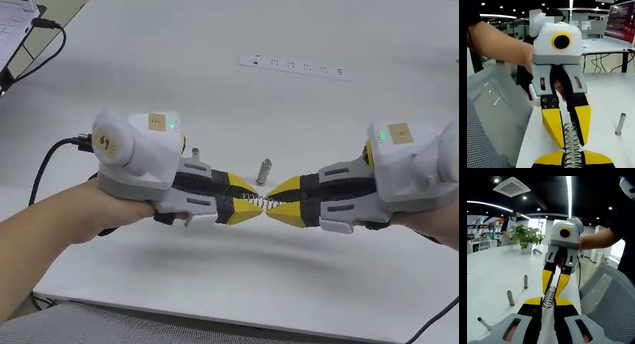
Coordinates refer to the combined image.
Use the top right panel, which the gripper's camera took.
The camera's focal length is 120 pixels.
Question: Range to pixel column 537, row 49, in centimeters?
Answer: Roughly 18.0 cm.

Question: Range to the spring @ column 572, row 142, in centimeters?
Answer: Roughly 12.4 cm.

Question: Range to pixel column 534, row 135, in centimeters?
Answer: Roughly 27.7 cm.

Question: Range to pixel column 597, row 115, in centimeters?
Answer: Roughly 31.5 cm.

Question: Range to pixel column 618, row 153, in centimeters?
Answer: Roughly 19.0 cm.

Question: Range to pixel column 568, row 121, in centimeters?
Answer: Roughly 31.0 cm.

